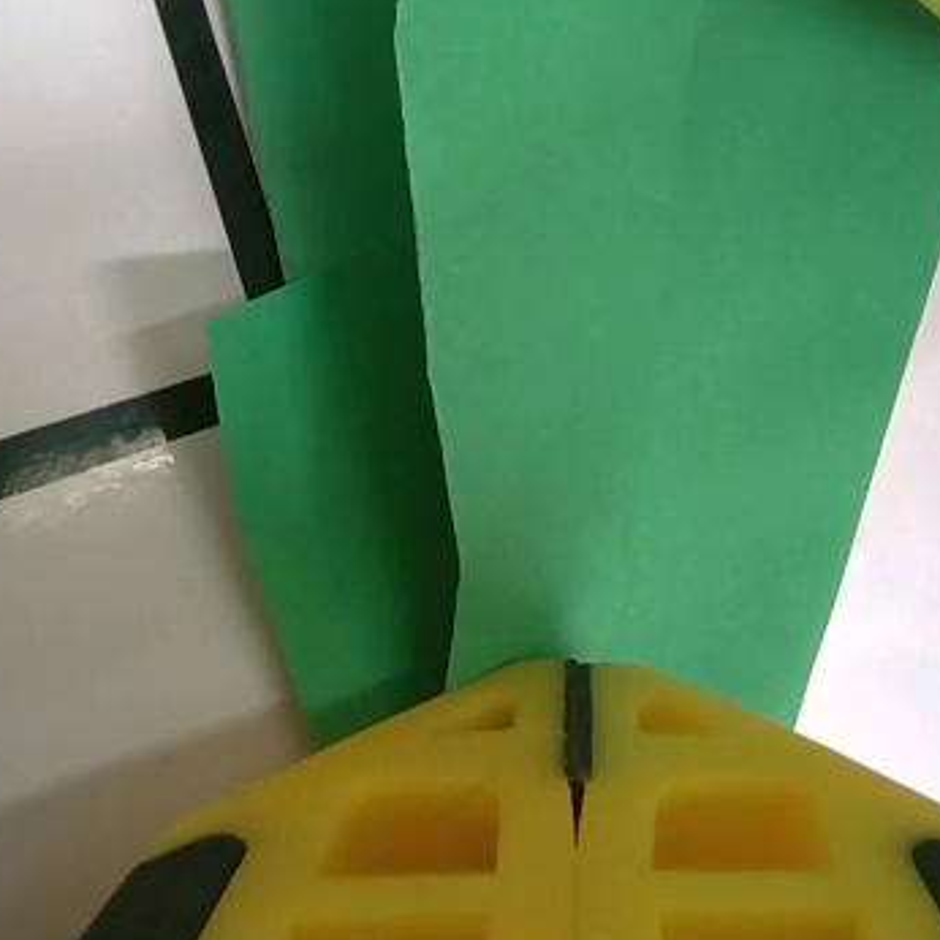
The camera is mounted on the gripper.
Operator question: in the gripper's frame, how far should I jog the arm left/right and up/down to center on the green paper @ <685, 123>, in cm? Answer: right 1.1 centimeters / up 4.1 centimeters
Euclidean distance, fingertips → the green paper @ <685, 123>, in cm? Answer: 6.0 centimeters
